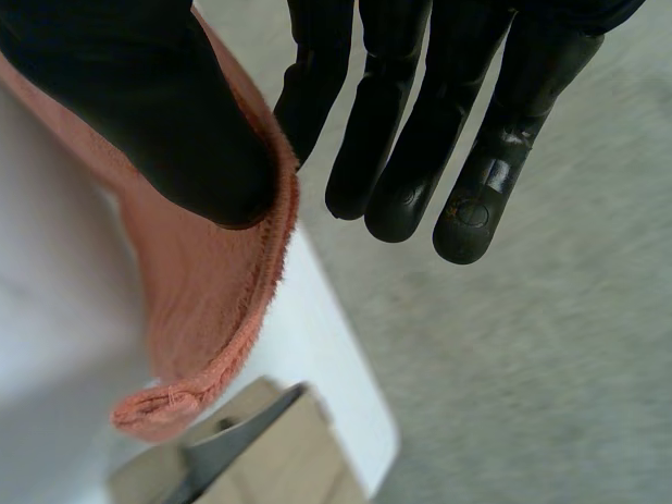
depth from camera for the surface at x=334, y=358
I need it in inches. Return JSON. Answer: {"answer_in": 27.6}
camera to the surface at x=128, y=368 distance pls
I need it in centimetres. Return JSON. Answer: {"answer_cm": 39.6}
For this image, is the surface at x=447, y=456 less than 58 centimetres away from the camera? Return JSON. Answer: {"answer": false}
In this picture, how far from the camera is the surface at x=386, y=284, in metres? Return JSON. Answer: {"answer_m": 0.750}
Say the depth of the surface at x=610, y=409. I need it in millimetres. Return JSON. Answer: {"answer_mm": 627}
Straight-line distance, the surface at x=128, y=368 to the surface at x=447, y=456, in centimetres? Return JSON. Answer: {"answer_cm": 57.6}
